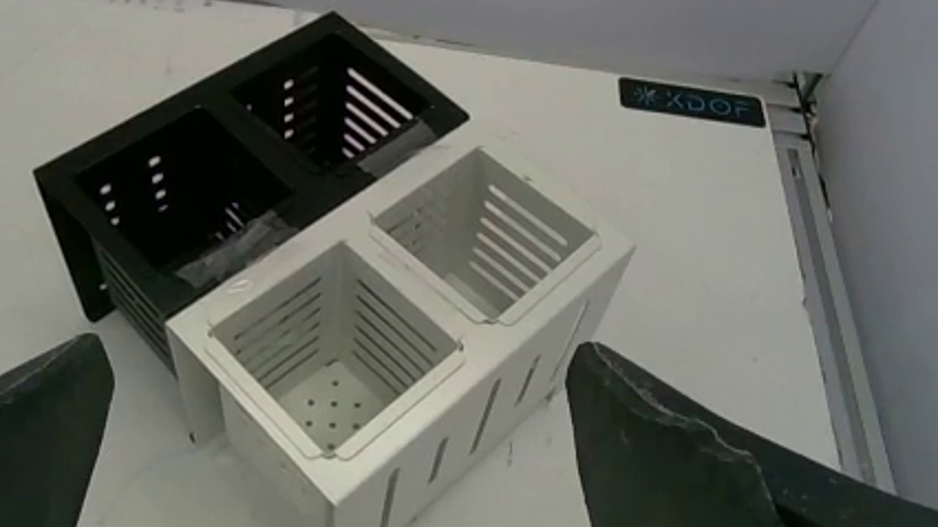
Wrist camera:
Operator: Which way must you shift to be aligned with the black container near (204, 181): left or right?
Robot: Left for the black container near (204, 181).
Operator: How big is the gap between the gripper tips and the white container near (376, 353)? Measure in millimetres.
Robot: It measures 282 millimetres.
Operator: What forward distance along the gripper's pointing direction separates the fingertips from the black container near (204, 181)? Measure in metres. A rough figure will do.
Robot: Something like 0.25 metres.
